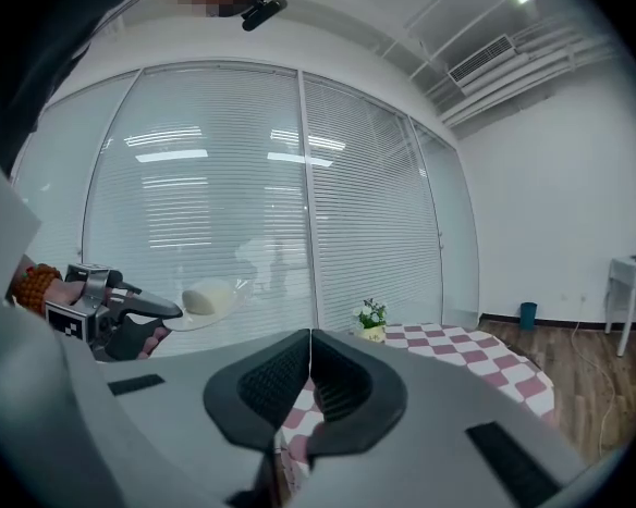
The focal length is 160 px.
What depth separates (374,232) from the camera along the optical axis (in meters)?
0.889

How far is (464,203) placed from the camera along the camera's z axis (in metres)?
1.472

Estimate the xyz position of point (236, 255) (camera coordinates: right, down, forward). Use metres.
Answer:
(-0.328, 0.005, 0.624)

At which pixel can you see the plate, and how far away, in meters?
(209, 300), 0.212 meters

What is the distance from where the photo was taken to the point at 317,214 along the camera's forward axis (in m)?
0.760

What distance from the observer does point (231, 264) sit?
0.613 m

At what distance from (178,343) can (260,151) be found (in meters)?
0.919

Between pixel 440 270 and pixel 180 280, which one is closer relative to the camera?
pixel 180 280

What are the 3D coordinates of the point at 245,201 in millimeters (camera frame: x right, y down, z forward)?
(-307, -222, 646)

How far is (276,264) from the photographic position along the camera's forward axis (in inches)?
26.91

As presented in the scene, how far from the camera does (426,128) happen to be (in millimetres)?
1310

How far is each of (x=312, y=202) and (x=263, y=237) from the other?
27.3 centimetres

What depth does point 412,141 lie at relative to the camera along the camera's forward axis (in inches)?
45.62

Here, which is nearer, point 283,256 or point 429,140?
point 283,256

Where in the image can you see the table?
(467,351)

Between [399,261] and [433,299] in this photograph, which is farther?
[433,299]

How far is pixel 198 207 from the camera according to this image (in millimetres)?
569

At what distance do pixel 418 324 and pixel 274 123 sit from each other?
126.4 cm

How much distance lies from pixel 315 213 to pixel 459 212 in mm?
1620
